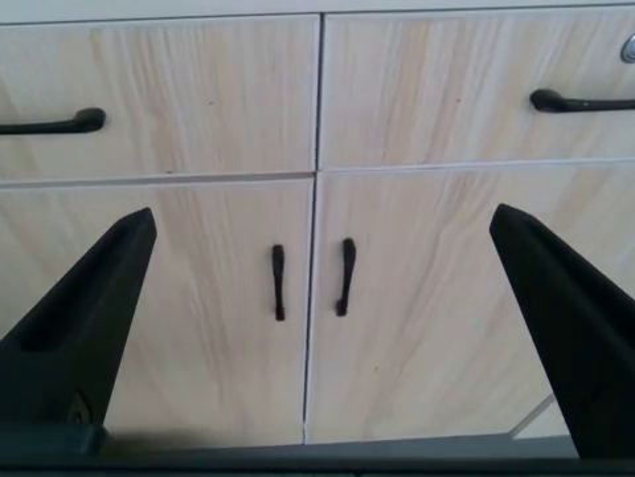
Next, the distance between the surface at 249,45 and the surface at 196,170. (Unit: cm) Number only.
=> 12.5
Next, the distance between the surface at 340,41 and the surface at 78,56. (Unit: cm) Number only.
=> 18.0
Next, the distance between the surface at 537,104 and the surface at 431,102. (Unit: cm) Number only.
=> 8.9
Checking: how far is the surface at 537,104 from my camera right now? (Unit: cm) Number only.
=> 36.8
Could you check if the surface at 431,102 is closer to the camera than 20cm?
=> Nope.
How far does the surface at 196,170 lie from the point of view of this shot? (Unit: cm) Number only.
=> 37.6
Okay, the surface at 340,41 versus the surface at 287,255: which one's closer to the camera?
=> surface at 340,41
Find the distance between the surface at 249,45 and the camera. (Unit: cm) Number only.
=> 29.4
